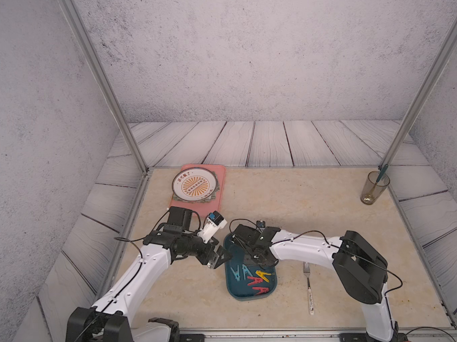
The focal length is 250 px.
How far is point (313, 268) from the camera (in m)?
0.915
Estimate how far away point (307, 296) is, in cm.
84.3
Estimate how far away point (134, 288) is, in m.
0.470
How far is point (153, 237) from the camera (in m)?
0.599
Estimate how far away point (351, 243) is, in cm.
54.7
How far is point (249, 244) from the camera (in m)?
0.711
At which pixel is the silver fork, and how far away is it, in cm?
(307, 271), 90.5 cm
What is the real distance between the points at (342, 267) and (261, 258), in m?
0.206
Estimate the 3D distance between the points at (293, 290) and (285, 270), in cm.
7.3
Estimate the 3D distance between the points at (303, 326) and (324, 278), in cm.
17.7
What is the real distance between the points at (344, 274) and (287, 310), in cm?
40.4
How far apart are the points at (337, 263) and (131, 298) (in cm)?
38.9
